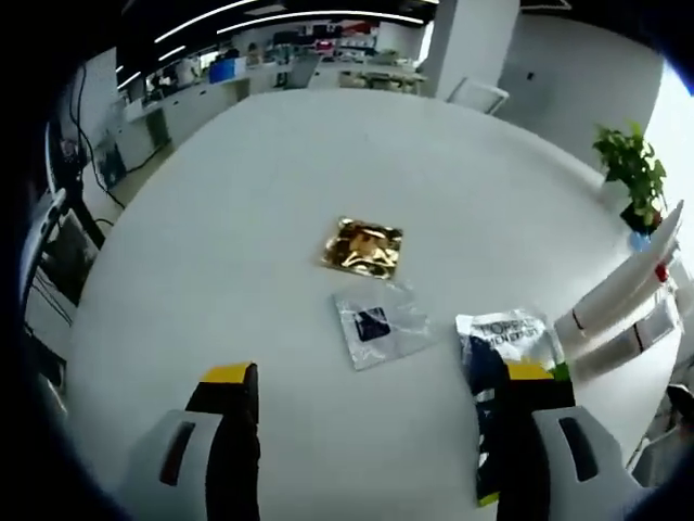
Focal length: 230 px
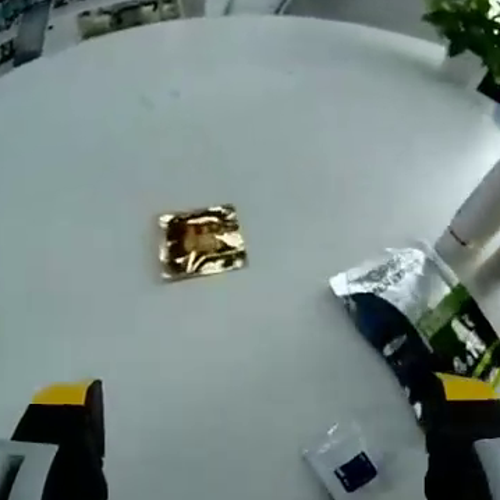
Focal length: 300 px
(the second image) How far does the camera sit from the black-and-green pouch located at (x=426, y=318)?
About 0.196 m
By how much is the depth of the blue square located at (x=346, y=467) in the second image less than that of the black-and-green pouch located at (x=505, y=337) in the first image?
0.023 m
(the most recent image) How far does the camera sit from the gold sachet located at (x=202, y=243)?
About 0.219 m
